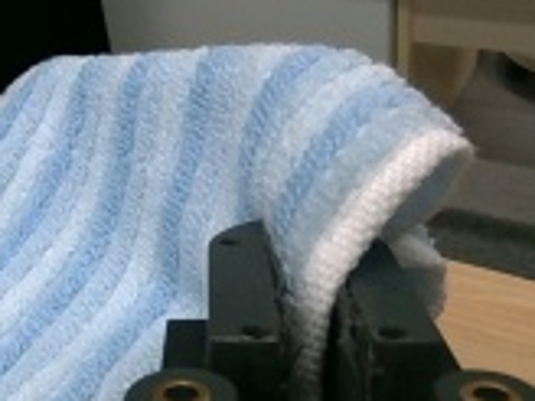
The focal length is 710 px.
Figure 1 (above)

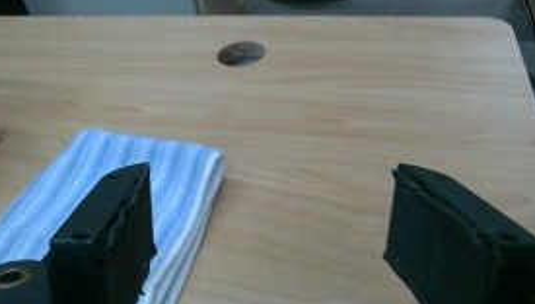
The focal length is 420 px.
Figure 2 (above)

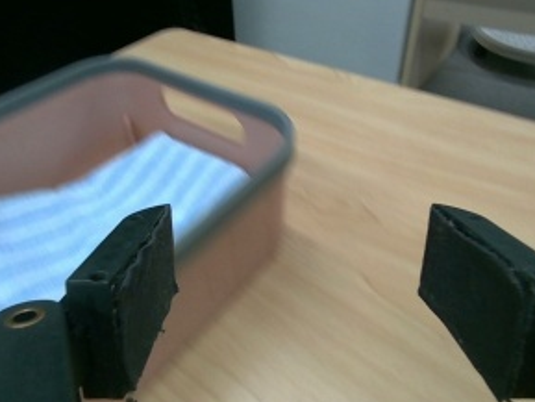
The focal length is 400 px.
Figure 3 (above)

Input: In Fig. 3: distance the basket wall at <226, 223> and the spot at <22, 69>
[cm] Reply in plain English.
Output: Best guess: 121 cm.
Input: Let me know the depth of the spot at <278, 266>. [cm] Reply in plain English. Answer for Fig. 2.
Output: 24 cm.
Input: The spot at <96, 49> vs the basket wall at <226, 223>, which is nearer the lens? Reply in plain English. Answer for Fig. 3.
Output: I'd say the basket wall at <226, 223>.
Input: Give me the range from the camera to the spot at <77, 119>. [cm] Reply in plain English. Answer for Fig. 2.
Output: The camera is 37 cm from the spot at <77, 119>.
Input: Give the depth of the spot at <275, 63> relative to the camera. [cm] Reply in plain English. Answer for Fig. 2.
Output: It's about 41 cm away.
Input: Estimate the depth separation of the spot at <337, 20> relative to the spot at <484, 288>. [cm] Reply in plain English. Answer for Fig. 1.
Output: Roughly 99 cm farther from the camera.
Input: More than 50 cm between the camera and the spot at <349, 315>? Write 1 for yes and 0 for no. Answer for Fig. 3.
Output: 0
